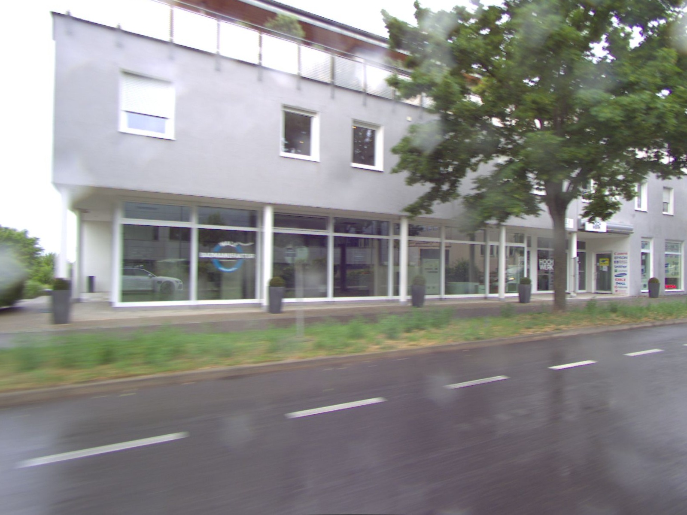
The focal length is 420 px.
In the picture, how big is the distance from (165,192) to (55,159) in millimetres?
2535

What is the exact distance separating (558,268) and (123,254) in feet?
38.6

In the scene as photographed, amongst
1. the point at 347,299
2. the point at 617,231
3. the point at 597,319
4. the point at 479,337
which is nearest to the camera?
the point at 479,337

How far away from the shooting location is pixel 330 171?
13.6 meters

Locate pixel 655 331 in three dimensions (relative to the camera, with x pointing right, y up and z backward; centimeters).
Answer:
(670, -152, -884)

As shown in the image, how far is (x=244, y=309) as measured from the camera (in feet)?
39.9

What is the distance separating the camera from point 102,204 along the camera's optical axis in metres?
14.6

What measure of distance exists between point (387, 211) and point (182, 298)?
7382 millimetres

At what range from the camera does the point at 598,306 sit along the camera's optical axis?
11.0 m

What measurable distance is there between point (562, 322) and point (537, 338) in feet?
6.11

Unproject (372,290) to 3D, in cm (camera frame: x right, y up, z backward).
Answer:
(117, -125, -1664)

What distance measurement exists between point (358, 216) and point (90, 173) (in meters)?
9.11

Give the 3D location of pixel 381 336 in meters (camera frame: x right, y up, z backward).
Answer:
(0.67, -1.31, -7.27)

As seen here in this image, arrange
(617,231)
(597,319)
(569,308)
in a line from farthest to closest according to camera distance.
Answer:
(617,231) → (569,308) → (597,319)

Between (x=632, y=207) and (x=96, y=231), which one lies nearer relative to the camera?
(x=96, y=231)

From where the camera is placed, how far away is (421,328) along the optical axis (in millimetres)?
8110

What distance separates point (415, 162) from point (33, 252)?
43572mm

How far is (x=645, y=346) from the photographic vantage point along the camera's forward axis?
7257 mm

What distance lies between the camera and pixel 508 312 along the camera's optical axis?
11.0m

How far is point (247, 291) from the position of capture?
1429 centimetres

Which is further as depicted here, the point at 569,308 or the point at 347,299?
the point at 347,299

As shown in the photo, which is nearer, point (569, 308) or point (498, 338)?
point (498, 338)

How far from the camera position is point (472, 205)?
35.1ft
